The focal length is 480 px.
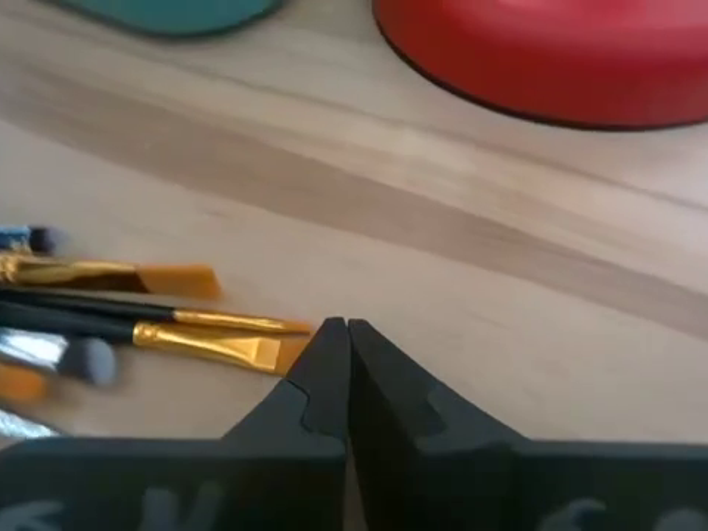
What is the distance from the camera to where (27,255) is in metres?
0.112

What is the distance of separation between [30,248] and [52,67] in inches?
3.75

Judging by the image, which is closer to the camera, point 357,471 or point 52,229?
point 357,471

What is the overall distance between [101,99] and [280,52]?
2.56 inches

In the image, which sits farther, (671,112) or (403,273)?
(671,112)

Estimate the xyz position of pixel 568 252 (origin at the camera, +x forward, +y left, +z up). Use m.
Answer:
(0.122, -0.052, 0.003)

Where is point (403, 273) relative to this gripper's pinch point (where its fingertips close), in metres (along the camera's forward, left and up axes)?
(0.009, -0.012, 0.017)

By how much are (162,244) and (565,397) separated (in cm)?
10.2

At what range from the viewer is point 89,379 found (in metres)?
0.100

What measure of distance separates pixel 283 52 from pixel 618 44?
102mm

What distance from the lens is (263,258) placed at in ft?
0.396

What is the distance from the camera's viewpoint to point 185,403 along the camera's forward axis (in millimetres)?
101

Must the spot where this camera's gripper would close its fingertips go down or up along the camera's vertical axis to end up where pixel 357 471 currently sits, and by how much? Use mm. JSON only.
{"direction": "down", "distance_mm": 19}

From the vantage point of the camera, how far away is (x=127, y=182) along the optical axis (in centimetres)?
13.6

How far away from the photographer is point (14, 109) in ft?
0.514

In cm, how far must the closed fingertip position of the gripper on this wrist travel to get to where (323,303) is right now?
1.3

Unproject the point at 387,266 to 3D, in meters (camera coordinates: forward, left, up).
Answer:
(0.119, -0.008, 0.000)

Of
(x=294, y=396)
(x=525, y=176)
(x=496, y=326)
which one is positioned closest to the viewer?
(x=294, y=396)

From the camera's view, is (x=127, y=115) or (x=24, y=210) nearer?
(x=24, y=210)

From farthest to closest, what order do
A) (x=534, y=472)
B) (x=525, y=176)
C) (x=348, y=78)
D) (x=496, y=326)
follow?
(x=348, y=78) > (x=525, y=176) > (x=496, y=326) > (x=534, y=472)

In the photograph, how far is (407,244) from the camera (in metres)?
0.123

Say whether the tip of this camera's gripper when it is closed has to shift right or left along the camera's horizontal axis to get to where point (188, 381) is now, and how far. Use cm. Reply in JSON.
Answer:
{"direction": "left", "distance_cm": 3.7}

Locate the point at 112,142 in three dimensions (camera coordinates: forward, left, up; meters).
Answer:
(0.147, 0.078, 0.040)

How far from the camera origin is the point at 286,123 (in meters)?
0.148

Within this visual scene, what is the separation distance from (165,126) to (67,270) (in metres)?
0.062

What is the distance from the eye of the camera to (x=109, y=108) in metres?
0.155

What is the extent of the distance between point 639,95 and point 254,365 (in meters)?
0.127
